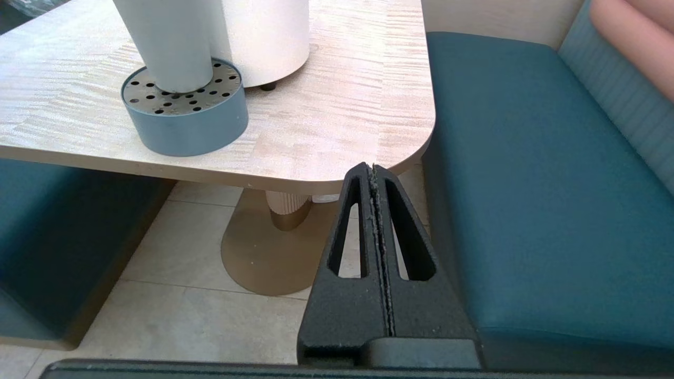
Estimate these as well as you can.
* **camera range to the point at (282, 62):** 18 inches
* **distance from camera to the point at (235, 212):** 48 inches
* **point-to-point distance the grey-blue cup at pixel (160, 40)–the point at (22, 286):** 27 inches
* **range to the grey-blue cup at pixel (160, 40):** 13 inches
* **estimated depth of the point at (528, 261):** 25 inches
